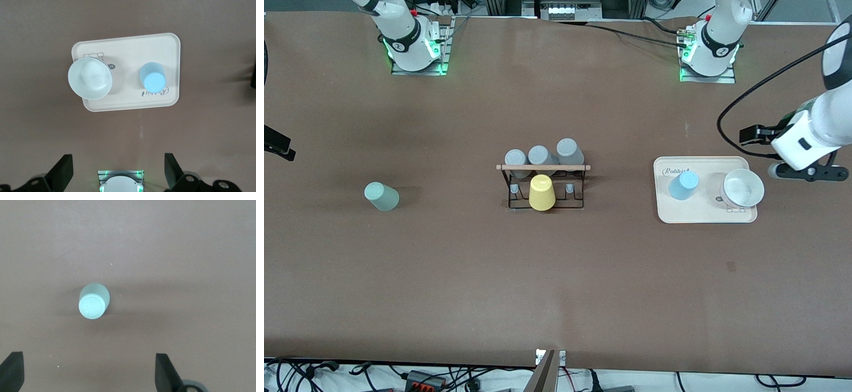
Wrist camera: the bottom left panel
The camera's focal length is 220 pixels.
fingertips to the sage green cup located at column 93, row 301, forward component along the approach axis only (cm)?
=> roughly 30.5cm
